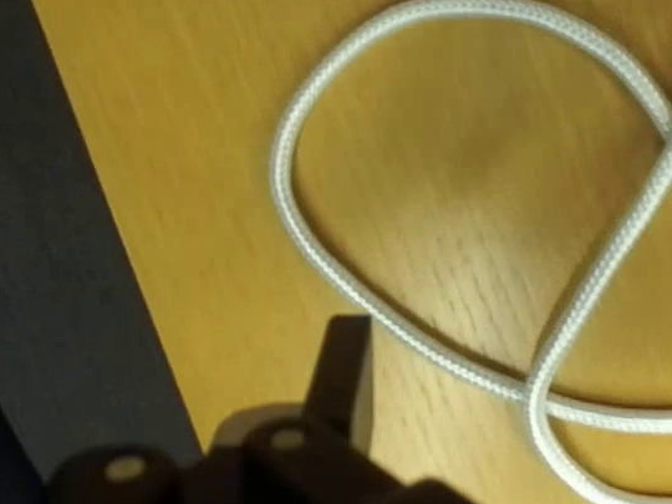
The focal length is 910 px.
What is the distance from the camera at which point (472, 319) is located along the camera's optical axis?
0.247m

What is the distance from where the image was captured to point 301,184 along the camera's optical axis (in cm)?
25.0

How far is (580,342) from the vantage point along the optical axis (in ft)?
0.788

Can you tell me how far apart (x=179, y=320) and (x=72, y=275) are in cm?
89.5

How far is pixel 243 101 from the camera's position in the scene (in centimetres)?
24.7

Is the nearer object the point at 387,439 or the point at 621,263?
the point at 621,263

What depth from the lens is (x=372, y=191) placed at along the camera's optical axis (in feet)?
0.802

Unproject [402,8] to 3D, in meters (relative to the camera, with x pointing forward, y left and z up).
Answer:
(0.226, -0.017, 0.061)

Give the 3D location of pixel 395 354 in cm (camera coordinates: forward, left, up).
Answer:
(25.6, -1.7, -2.9)

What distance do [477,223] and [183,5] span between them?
96 millimetres

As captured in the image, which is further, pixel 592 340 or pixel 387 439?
pixel 387 439

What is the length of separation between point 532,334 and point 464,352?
0.064 ft

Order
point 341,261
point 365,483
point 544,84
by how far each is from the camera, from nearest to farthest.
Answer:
point 365,483, point 544,84, point 341,261

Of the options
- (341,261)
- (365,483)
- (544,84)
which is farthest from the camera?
(341,261)

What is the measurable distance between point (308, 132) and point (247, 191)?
0.080 ft

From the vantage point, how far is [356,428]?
0.433 ft

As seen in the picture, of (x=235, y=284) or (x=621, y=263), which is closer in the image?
(x=621, y=263)

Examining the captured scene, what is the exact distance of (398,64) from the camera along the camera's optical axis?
23.3 centimetres

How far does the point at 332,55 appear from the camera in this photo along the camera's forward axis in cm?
23.5

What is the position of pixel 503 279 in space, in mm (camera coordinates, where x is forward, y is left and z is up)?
(241, -45, -7)

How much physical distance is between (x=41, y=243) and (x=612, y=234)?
3.297ft

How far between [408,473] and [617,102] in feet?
0.399

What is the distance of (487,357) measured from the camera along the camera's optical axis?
24.9cm
